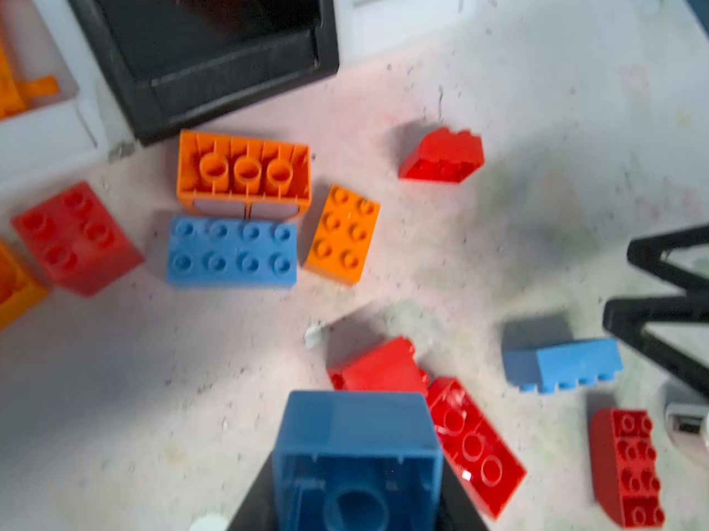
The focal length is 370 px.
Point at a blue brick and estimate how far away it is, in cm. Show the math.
Pixel: (549, 368)
Edge pixels: (506, 374), (621, 361)
Apparent size = sqrt((621 - 506)^2 + (374 - 361)^2) = 116 px
Actual size ≈ 7.2 cm
Depth = focal length * actual size / apparent size = 370 * 7.2 / 116 = 23.0 cm
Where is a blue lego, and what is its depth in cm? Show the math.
Pixel: (357, 447)
Edge pixels: (273, 470), (442, 470)
Apparent size = 442 - 273 = 169 px
Actual size ≈ 3.2 cm
Depth = focal length * actual size / apparent size = 370 * 3.2 / 169 = 7.0 cm
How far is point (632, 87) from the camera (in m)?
0.362
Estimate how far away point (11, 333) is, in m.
0.173
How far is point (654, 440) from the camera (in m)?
0.269
